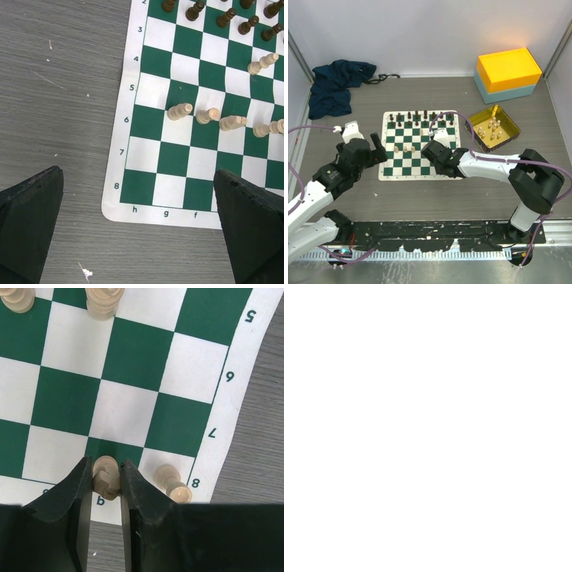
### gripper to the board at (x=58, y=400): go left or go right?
left

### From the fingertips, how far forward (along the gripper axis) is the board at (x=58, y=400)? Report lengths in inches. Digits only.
1.4

